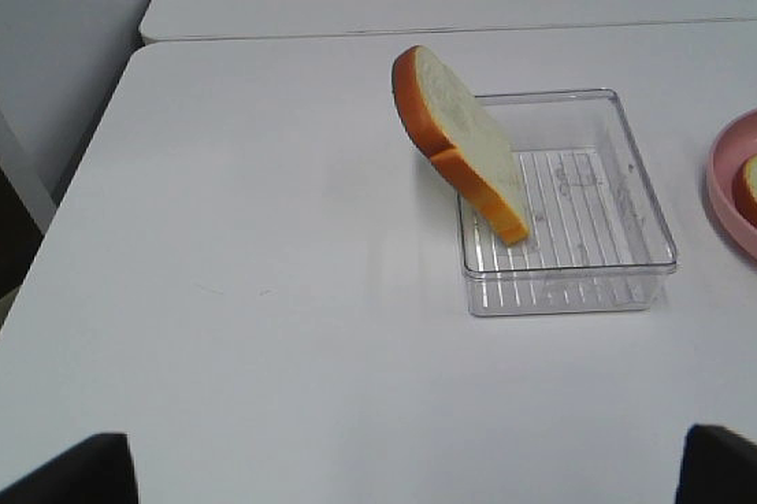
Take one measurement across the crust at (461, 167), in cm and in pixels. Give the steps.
True span ~ 14.7 cm
Edges: (395, 60), (507, 243)
Span in the image = sqrt((507 - 395)**2 + (243 - 60)**2) = 215 px
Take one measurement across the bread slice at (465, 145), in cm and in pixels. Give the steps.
True span ~ 14.3 cm
Edges: (394, 62), (527, 216)
Span in the image = sqrt((527 - 394)**2 + (216 - 62)**2) = 203 px
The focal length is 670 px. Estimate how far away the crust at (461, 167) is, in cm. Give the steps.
Depth = focal length * true span / span in the image = 670 * 14.7 / 215 = 45.8 cm
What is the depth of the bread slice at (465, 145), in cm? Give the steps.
Depth = focal length * true span / span in the image = 670 * 14.3 / 203 = 47.2 cm
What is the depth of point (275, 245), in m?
0.51
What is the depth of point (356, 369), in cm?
43.0
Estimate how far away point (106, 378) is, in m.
0.43
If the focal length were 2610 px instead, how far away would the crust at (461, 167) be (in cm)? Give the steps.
Depth = focal length * true span / span in the image = 2610 * 14.7 / 215 = 178.5 cm
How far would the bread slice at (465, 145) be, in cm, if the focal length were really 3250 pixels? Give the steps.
Depth = focal length * true span / span in the image = 3250 * 14.3 / 203 = 228.9 cm
